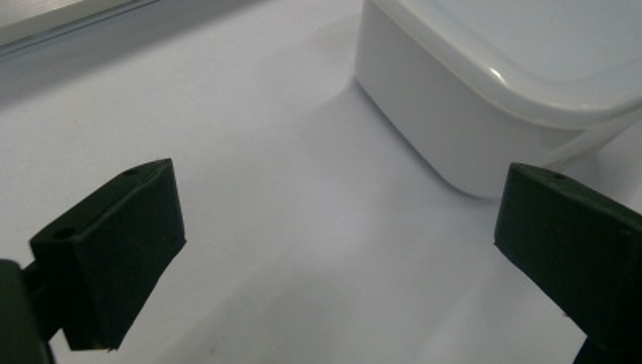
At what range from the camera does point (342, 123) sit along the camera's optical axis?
7.44 inches

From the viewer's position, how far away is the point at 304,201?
0.159 m

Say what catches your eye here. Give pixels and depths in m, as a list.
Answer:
- container (492, 96): 0.122 m

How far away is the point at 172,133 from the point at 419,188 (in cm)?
12.5

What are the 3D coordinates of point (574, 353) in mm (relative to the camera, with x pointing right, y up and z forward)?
(95, -64, 131)

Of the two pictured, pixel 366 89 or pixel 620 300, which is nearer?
pixel 620 300

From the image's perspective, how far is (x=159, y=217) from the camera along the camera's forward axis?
0.088m

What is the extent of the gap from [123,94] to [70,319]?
0.156m

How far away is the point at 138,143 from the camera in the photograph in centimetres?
17.0

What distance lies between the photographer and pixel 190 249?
141mm

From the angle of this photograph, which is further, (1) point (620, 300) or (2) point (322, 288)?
(2) point (322, 288)

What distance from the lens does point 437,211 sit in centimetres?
16.2

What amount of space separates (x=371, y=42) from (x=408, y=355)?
0.140 metres

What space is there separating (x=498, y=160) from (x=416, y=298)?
0.065m

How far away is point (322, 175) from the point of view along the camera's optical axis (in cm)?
16.8

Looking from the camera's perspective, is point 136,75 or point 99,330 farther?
point 136,75

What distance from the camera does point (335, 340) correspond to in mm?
126

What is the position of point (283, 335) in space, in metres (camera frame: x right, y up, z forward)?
(-0.013, -0.056, 0.126)
